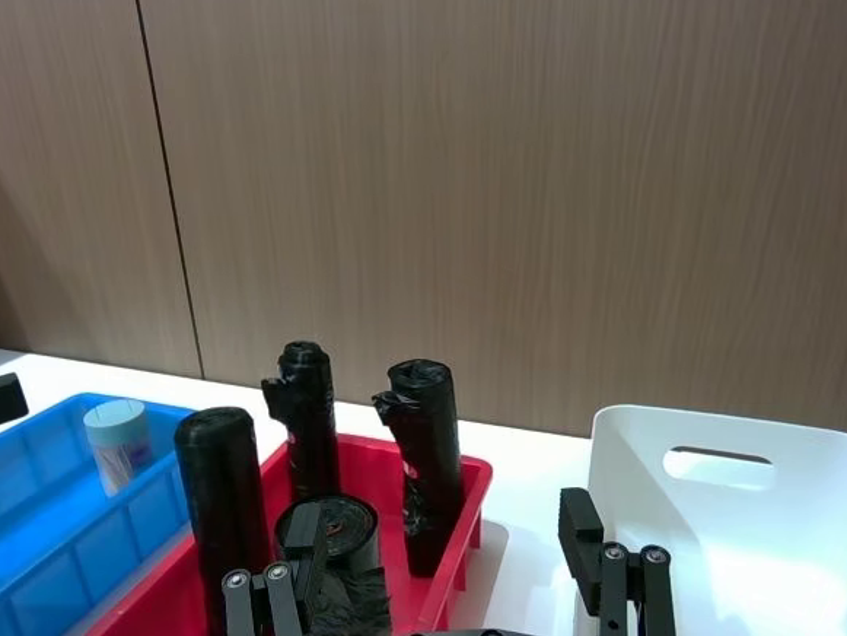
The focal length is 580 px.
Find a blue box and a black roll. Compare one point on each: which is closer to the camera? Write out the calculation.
Blue box: pixel (57, 569), depth ≈ 37.1 cm
Black roll: pixel (216, 441), depth ≈ 32.5 cm
Compare the depths: 32.5 < 37.1
Answer: black roll
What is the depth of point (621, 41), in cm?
47.4
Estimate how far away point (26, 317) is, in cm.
80.8
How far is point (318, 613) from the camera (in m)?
0.235
